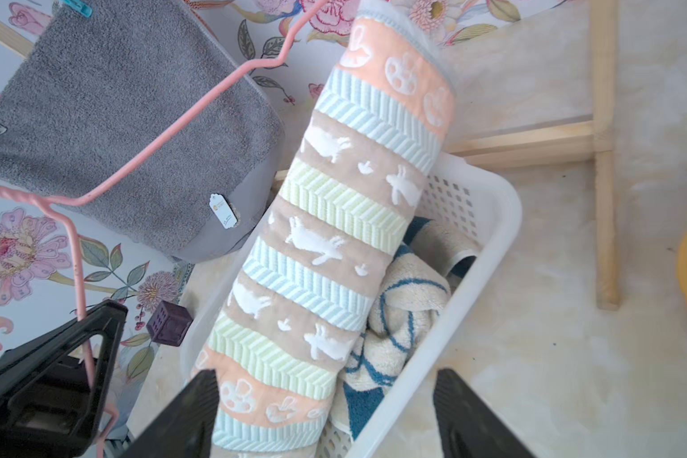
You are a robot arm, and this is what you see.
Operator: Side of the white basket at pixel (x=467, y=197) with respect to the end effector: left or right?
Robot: Right.
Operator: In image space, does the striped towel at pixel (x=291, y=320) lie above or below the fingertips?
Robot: Above.
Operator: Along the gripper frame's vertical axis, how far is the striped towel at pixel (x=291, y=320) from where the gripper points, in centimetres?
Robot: Down 7.4 centimetres.
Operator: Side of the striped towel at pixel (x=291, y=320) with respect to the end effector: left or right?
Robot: Left.
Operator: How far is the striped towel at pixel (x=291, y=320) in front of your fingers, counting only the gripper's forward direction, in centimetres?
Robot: 10.7 centimetres.
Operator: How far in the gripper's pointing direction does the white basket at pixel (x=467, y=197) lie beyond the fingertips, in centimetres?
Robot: 17.2 centimetres.
